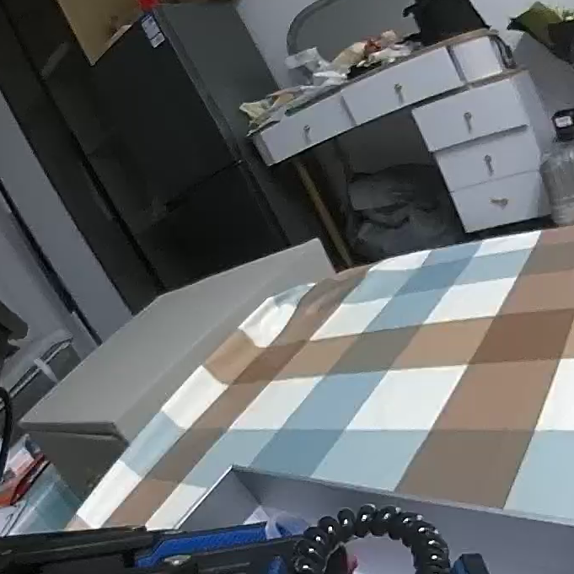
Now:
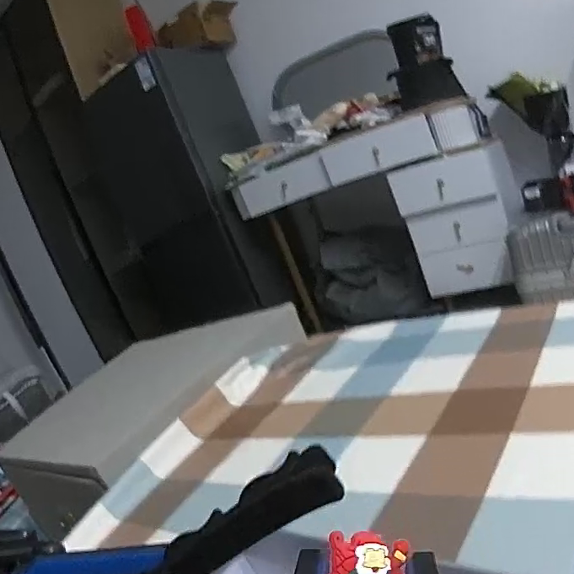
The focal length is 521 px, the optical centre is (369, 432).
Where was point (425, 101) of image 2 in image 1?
[445, 34]
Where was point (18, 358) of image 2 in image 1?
[49, 324]
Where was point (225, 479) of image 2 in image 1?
[251, 425]
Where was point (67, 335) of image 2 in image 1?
[97, 297]
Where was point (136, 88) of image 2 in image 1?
[145, 47]
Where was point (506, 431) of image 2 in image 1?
[555, 357]
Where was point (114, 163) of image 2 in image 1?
[130, 123]
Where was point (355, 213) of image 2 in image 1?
[382, 153]
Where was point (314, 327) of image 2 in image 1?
[345, 264]
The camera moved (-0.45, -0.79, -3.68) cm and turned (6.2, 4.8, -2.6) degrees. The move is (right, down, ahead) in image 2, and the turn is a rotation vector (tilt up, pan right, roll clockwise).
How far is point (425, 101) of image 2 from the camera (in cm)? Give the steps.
Same point in image 1: (445, 34)
Lens distortion: too large to triangulate
Depth ≈ 140.6 cm
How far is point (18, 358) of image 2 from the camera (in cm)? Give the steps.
Same point in image 1: (49, 324)
Lens distortion: too large to triangulate
Depth ≈ 278.1 cm
